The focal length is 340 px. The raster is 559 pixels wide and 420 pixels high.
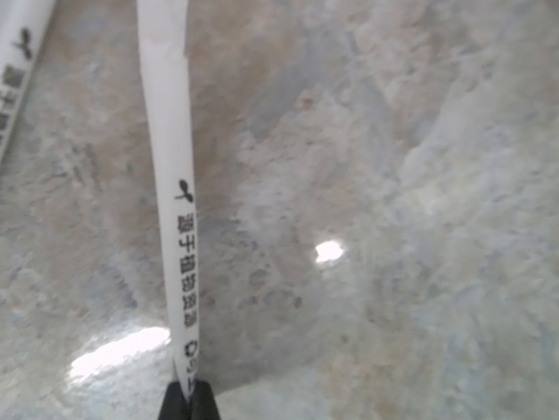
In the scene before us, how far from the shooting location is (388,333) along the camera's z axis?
0.098 meters

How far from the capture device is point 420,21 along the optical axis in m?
0.074

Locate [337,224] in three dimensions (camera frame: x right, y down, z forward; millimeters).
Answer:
(12, 3, 86)

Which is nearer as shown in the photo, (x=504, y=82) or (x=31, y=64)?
(x=31, y=64)

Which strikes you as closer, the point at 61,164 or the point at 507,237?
the point at 61,164

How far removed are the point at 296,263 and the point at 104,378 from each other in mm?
64

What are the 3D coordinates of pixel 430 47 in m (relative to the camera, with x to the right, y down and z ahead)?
(0.029, -0.030, 0.076)

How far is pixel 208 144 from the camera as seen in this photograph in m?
0.075

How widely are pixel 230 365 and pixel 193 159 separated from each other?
0.180ft

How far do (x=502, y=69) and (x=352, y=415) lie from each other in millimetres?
87

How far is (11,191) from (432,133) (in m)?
0.097

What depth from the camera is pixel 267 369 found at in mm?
97

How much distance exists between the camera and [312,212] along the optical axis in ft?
0.276

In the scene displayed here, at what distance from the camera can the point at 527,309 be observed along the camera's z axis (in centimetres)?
10.0

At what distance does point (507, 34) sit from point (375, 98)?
2.5 centimetres

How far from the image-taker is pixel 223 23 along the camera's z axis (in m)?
0.068

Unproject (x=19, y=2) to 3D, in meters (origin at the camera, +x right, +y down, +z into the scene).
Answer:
(-0.048, -0.036, 0.054)

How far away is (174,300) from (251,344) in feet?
0.086

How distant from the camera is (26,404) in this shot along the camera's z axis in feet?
0.300

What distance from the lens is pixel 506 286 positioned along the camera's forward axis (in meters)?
0.097

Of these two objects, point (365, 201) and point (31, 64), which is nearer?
point (31, 64)
